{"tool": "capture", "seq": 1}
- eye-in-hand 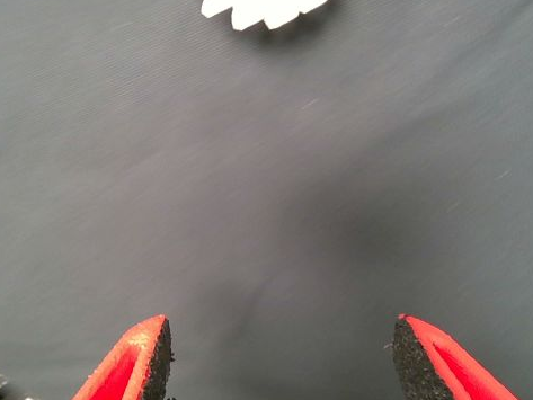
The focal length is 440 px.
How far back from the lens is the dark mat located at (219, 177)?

About 5.5 inches.

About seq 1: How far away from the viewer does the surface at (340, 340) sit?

About 5.7 inches.

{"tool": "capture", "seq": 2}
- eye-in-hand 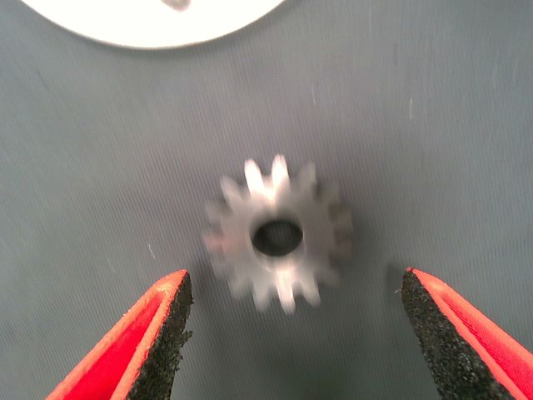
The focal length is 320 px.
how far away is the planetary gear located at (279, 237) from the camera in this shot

About 4.3 inches.

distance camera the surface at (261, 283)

About 4.2 inches.

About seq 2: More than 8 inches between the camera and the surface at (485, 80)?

No.

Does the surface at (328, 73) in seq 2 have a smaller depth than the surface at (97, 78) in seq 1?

Yes.

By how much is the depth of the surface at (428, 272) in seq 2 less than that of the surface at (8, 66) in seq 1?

1.0 inches.

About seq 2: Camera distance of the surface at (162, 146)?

About 4.4 inches.

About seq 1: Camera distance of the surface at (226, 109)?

About 5.4 inches.

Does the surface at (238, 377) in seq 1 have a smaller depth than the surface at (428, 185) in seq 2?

No.

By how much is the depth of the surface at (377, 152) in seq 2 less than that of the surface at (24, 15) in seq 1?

1.1 inches.

